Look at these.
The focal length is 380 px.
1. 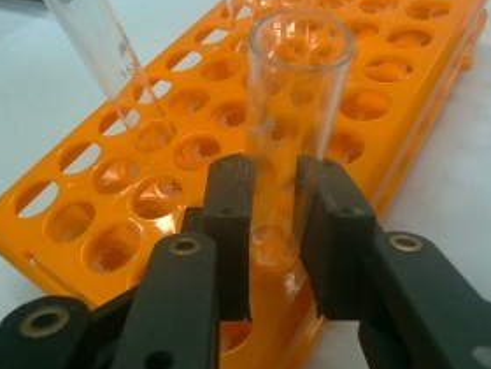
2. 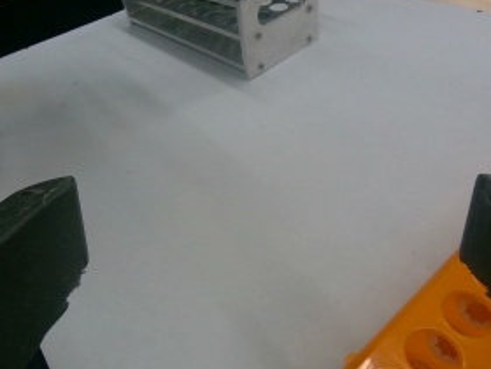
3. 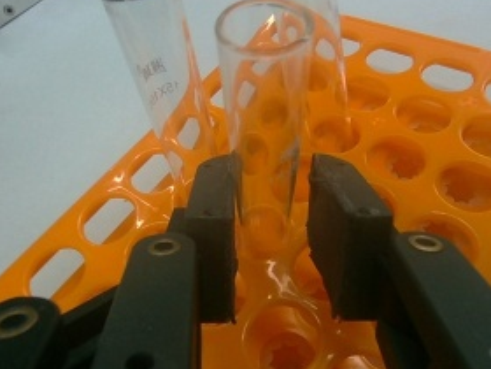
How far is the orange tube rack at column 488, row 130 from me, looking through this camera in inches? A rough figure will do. approximately 5 in
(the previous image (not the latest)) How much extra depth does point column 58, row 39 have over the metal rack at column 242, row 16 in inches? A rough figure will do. approximately 7 in
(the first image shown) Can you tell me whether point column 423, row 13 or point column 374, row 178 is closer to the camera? point column 374, row 178
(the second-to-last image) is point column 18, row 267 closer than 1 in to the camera no
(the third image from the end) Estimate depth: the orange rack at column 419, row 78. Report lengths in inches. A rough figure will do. approximately 5 in
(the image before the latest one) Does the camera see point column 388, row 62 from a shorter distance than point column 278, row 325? no
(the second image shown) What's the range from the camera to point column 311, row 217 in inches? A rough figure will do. approximately 10 in
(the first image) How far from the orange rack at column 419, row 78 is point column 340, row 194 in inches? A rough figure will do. approximately 3 in
